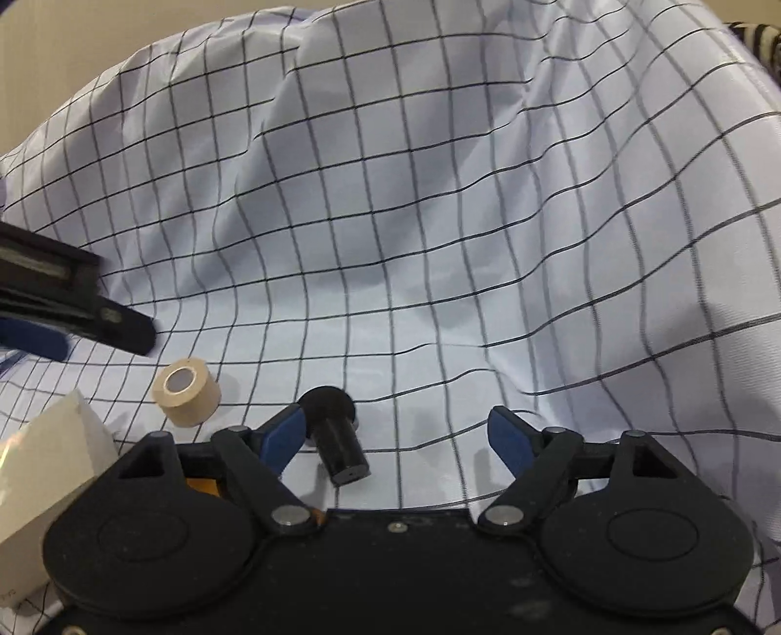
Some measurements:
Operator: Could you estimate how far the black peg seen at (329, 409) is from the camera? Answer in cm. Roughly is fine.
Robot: 19 cm
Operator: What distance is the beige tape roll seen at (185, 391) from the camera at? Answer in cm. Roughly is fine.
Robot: 21 cm
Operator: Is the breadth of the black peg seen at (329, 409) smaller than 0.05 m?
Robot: Yes
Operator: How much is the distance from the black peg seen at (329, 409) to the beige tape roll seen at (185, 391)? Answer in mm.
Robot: 109 mm
